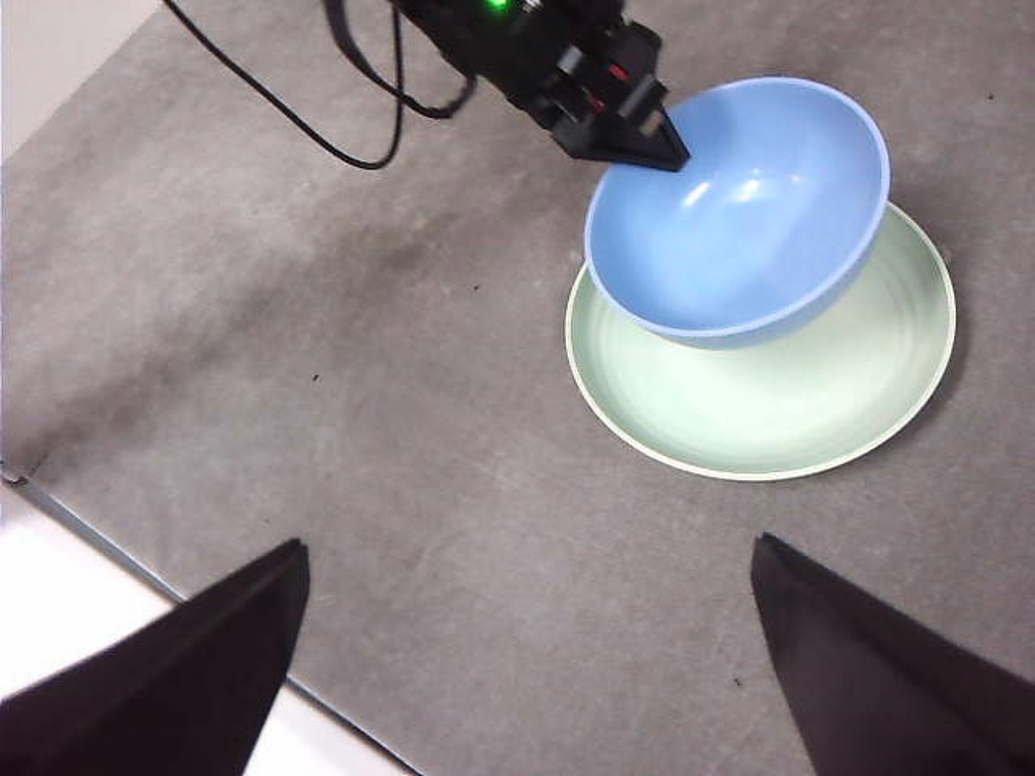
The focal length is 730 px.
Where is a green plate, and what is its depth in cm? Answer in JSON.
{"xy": [796, 404], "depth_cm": 38.2}
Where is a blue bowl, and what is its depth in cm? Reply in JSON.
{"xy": [723, 251], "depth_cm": 40.0}
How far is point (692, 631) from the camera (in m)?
0.347
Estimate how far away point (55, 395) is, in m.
0.541
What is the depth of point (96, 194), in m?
0.651
